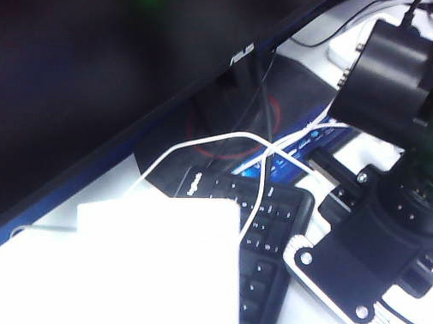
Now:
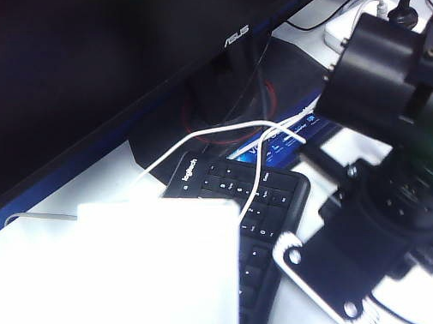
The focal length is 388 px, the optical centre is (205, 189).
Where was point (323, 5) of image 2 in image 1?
[327, 23]
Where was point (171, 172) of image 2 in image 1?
[176, 186]
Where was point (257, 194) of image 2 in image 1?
[262, 208]
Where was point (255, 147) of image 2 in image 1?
[259, 162]
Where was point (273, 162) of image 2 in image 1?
[277, 177]
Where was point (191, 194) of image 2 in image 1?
hidden
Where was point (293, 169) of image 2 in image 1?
[298, 184]
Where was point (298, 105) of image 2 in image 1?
[303, 120]
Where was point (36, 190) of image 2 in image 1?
[42, 203]
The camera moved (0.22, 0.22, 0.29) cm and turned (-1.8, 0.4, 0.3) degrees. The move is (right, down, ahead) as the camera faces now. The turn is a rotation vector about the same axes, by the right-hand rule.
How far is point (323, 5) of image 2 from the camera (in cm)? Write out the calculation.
In image 1: (327, 23)
Lens distortion: small
Without the rotation = (327, 23) rotated by (1.8, -0.4, -0.3) degrees = (325, 8)
Disparity in y = 8 - 5 = 3 px, too small to triangulate
Depth ~ 56.4 cm
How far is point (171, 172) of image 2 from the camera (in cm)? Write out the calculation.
In image 1: (176, 186)
Lens distortion: small
Without the rotation = (176, 186) rotated by (1.8, -0.4, -0.3) degrees = (173, 174)
Disparity in x = 173 - 171 = 2 px, too small to triangulate
Depth ~ 45.8 cm
